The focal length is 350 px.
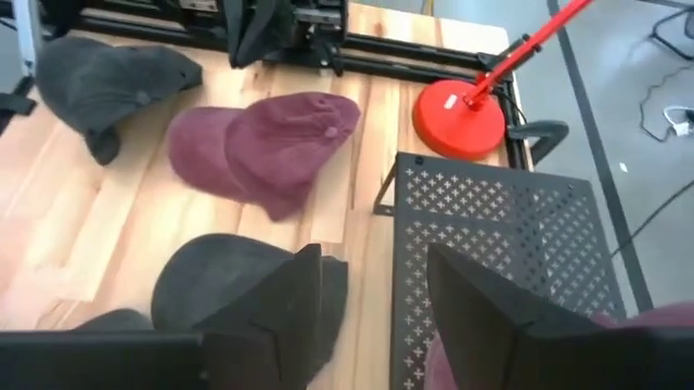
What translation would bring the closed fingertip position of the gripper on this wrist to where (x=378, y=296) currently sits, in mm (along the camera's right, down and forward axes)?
(33, 103, 327)

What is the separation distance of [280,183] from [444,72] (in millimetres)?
368

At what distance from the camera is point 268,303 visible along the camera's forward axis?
0.07 metres

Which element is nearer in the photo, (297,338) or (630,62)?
(297,338)

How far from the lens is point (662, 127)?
1862mm

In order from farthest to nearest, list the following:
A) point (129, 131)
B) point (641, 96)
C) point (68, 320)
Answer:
point (641, 96) → point (129, 131) → point (68, 320)

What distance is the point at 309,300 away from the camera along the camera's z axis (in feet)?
0.27

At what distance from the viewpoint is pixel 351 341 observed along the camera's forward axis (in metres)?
0.41

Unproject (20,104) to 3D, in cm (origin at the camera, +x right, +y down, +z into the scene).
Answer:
(-44.8, -12.9, 48.2)

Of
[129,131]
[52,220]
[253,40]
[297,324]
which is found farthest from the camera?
[129,131]

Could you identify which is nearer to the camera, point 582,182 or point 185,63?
point 582,182

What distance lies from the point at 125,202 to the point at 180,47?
28.5cm

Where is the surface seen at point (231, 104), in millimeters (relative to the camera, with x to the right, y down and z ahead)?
(-172, -142, 536)

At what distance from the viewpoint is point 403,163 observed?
0.36m

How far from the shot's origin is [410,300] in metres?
0.30

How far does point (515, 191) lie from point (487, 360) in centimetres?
33.1

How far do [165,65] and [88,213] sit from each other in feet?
0.71

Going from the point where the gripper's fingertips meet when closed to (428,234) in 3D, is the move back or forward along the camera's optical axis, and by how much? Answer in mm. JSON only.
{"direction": "forward", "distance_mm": 222}

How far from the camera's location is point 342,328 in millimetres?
414

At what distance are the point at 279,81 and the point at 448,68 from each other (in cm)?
29.6

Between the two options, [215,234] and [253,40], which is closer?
[253,40]

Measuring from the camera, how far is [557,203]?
36.5 cm

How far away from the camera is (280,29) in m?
0.36

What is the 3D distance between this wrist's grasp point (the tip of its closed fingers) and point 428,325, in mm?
213

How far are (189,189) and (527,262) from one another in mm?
410

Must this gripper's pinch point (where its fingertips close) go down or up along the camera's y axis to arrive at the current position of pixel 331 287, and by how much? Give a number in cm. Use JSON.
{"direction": "down", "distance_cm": 7.9}

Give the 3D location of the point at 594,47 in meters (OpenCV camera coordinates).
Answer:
(1.521, -0.915, 2.112)
